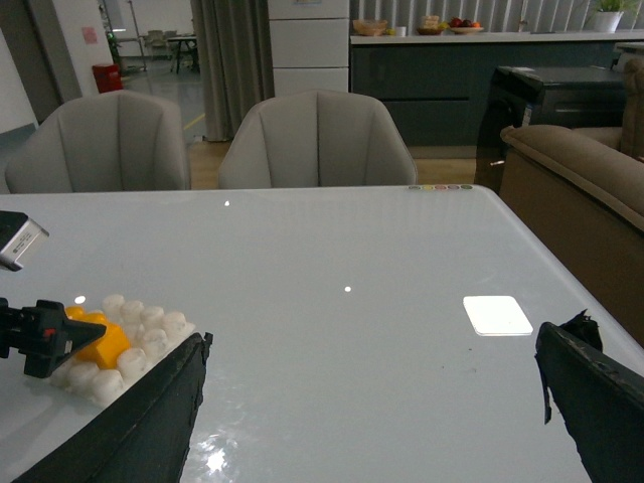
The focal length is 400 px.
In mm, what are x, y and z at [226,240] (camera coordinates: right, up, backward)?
(-167, 9, -700)

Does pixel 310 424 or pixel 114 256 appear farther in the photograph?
pixel 114 256

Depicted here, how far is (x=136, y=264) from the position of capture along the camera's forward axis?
63.7cm

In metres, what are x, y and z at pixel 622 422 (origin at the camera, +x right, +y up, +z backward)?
(0.056, -0.033, -0.074)

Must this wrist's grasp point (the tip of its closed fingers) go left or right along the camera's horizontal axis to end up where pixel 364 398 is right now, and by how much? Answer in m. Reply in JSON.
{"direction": "right", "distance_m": 0.035}

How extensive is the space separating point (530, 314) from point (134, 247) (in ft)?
2.043

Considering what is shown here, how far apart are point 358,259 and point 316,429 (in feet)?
1.028

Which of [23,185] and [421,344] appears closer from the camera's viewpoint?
[421,344]

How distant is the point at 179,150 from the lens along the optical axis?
998 millimetres

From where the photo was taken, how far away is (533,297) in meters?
0.540

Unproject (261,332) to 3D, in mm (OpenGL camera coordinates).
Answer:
(-75, -105, -488)

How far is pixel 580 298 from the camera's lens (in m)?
0.535

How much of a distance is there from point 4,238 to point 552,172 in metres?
1.487

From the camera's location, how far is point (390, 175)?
3.133 ft

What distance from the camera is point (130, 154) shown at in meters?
1.056

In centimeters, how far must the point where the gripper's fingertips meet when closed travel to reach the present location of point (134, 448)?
5.3

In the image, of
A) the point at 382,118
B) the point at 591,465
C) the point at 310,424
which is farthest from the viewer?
the point at 382,118

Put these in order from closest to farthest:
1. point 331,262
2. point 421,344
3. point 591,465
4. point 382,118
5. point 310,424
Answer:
point 591,465 < point 310,424 < point 421,344 < point 331,262 < point 382,118

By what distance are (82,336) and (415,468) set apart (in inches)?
12.56

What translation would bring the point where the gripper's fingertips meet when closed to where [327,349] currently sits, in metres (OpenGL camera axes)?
(-0.002, -0.097, -0.363)

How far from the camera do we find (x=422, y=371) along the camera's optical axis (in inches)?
16.95

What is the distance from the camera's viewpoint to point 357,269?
0.613m

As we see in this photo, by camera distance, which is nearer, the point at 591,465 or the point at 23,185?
the point at 591,465

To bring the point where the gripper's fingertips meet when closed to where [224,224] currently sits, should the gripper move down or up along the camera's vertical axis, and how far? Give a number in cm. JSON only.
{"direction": "up", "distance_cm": 6.3}

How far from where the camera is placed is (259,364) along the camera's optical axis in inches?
17.38

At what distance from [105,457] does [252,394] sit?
1.200 feet

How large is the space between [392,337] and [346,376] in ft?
0.275
